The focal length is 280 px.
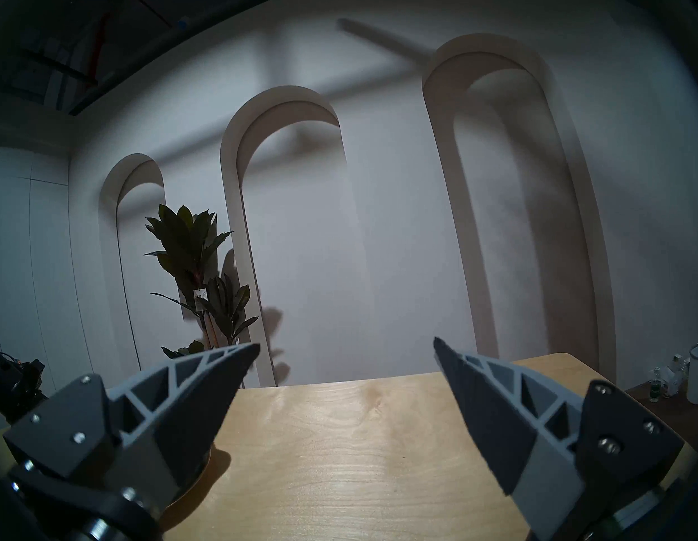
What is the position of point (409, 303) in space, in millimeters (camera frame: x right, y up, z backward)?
(327, -179, -1461)

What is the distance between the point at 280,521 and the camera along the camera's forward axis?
0.214 meters

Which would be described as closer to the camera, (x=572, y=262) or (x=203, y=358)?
(x=203, y=358)

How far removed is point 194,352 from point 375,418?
128.4 cm

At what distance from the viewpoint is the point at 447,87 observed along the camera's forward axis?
158.7 centimetres

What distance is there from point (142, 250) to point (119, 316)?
0.582m

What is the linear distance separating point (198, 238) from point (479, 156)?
5.602 ft

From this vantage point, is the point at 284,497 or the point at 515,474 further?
the point at 284,497

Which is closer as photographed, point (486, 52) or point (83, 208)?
point (486, 52)

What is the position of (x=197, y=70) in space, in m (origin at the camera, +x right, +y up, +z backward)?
(-1.098, 1.452, -1.705)

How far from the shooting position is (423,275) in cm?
144.4

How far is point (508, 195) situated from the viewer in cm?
152.7

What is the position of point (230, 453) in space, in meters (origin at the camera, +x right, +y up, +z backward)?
(-0.163, -0.252, -0.340)

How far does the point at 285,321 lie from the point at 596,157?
82.37 inches

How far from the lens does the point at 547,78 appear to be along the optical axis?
4.435ft

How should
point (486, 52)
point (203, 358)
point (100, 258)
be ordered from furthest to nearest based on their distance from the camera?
1. point (100, 258)
2. point (486, 52)
3. point (203, 358)

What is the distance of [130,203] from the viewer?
2.055 m

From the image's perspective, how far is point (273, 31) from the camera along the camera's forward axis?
1.592 metres

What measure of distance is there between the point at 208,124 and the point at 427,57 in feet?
4.719

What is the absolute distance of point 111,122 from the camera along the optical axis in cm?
187.8

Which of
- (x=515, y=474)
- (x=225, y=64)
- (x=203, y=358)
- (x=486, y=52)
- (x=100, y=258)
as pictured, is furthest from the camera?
(x=100, y=258)

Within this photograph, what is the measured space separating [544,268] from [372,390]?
1.516 m

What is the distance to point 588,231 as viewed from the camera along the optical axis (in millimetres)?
1381
